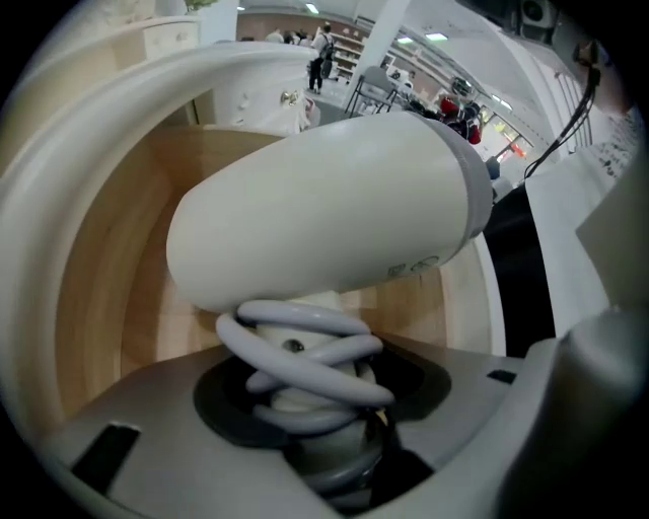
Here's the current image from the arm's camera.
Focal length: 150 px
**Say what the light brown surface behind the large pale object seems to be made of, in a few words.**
Light-colored wood

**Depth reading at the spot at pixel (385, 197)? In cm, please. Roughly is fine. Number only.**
4

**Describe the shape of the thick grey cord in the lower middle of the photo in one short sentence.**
It is wound into a spiral of loops.

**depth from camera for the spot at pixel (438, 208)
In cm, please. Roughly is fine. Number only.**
5

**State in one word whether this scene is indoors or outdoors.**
Indoors

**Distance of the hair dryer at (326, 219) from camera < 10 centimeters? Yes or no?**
yes

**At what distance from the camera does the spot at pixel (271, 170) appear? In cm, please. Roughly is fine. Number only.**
4

